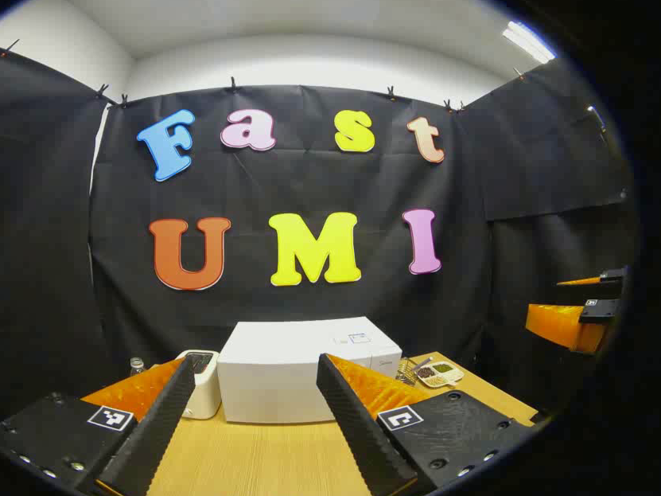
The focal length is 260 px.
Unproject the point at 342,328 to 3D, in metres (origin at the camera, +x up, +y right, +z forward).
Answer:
(-0.239, 0.041, 0.646)

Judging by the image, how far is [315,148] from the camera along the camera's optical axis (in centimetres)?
95.2

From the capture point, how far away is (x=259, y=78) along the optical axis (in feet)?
3.00

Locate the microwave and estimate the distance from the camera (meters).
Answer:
(305, 374), 0.448 meters

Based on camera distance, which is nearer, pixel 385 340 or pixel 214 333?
pixel 385 340

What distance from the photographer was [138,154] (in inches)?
28.97

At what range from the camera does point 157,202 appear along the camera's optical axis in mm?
755

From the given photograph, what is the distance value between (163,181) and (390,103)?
3.728 feet

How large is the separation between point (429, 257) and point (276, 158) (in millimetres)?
753

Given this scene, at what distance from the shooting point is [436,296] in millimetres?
1000

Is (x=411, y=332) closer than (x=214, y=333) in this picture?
No

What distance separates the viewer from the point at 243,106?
0.88 m

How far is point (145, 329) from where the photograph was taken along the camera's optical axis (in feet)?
2.29

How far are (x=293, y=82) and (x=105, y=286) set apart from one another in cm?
130.3

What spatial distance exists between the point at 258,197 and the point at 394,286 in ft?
2.12

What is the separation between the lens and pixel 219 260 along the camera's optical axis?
82.1 cm

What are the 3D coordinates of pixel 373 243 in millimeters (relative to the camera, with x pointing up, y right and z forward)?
(21, 171, 992)

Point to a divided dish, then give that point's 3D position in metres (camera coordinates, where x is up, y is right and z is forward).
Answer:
[440, 372], at (-0.445, 0.394, 0.691)
